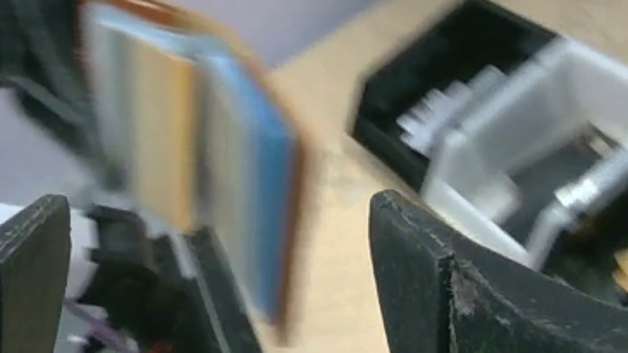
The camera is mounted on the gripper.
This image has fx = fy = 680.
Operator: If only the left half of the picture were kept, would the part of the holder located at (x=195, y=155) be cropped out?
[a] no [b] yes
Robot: a
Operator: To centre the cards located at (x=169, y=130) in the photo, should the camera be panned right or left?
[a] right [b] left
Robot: b
